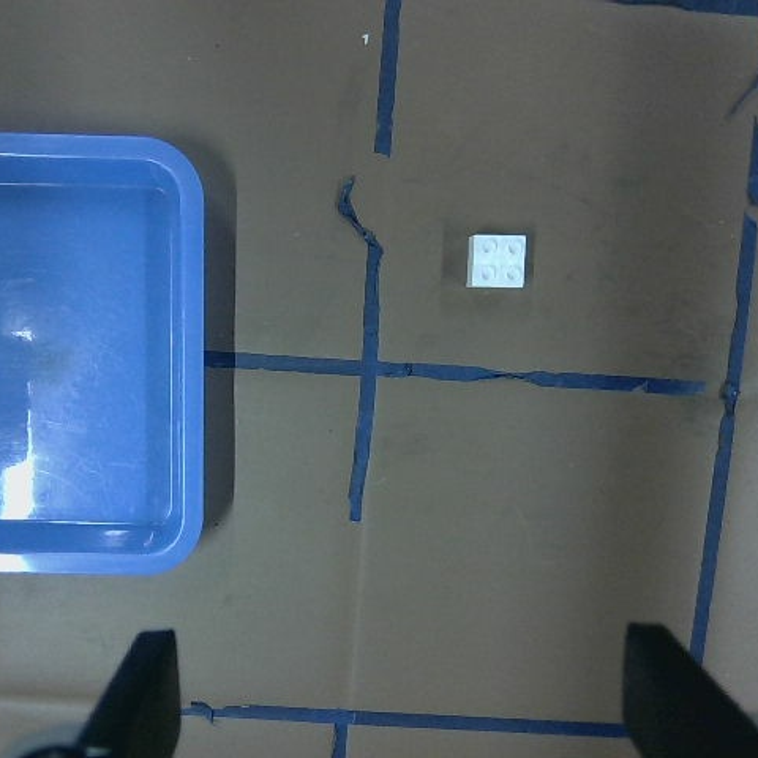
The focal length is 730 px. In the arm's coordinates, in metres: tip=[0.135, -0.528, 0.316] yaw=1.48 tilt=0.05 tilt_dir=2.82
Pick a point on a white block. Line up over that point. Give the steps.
White block: pixel (495, 267)
Where the gripper would land: (358, 443)
Error right in the image ≈ 0.084 m
Error up in the image ≈ 0.111 m
Image right, in the arm's axes = (cos(yaw), sin(yaw)) = (cos(1.48), sin(1.48)) = (0.091, 0.996)
Image up, in the arm's axes = (-sin(yaw), cos(yaw)) = (-0.996, 0.091)
Move = error right × image right + error up × image up = 0.084 × (0.091, 0.996) + 0.111 × (-0.996, 0.091) = (-0.103, 0.094) m
Goal = tip + move = (0.135, -0.528) + (-0.103, 0.094) = (0.032, -0.434) m
Length of the move = √((-0.103)² + 0.094²) = 0.139 m
Lined up before the move (within 0.02 m)? 0.139 ≥ 0.02, so no
